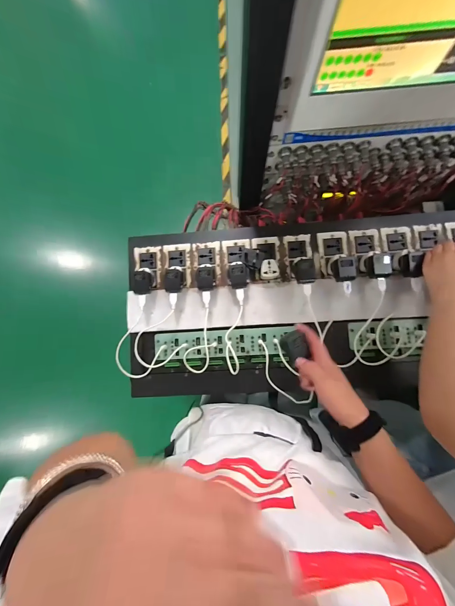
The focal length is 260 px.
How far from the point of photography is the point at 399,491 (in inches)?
12.20

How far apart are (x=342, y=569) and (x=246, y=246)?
0.536 m

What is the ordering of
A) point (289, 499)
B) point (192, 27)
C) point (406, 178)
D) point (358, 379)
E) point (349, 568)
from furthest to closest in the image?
point (192, 27) → point (358, 379) → point (406, 178) → point (289, 499) → point (349, 568)

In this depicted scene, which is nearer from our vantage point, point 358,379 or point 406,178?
point 406,178

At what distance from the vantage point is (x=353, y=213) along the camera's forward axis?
0.682 m

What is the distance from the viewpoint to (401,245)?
1.928 ft

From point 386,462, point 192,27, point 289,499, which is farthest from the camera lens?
point 192,27

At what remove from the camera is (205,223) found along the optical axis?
679 millimetres

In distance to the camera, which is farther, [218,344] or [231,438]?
[218,344]

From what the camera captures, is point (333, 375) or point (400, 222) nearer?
point (333, 375)

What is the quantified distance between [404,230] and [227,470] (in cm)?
62.4

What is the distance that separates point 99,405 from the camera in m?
2.188

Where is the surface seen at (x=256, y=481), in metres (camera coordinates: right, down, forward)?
(0.029, 0.184, 0.257)

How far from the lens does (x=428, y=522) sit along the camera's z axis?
0.961 ft

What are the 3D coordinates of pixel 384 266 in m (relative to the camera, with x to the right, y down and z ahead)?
(0.313, -0.071, 0.527)

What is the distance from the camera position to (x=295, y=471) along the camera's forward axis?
10.37 inches

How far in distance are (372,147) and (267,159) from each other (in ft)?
0.755

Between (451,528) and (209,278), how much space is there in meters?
0.498

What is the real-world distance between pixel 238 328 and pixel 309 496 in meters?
0.373

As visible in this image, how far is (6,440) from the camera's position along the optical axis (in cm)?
174.5

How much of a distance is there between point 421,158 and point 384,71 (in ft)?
1.009

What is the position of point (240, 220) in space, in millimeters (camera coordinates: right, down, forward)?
(38, -242, 775)

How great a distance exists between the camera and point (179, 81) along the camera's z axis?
1.268 metres
